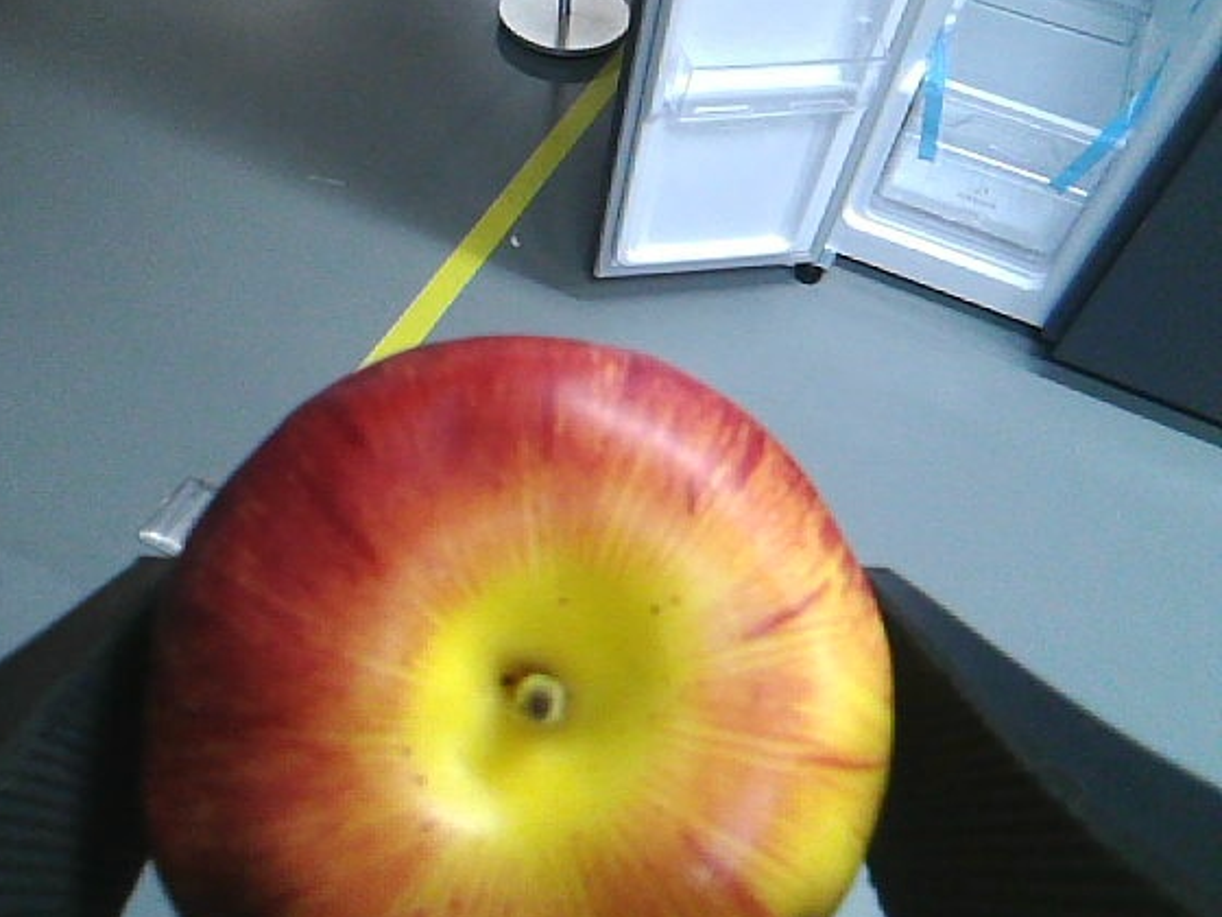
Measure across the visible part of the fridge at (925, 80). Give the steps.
Physical span ≈ 73.7 cm
Edge pixels: (632, 47), (1185, 111)
Span in pixels = √((1185 - 632)² + (111 - 47)²) = 557 px
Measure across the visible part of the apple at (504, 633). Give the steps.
Physical span ≈ 6.8 cm
Edge pixels: (156, 633), (882, 633)
Span in pixels = 882 - 156 = 726 px
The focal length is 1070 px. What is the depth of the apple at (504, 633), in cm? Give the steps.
Distance from the camera = focal length · physical span / span in pixels = 1070 · 6.8 / 726 = 10.0 cm
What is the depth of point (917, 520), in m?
1.523
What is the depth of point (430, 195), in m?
1.904
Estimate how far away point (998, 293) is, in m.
1.755
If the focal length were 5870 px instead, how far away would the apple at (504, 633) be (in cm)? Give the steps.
Distance from the camera = focal length · physical span / span in pixels = 5870 · 6.8 / 726 = 55.0 cm
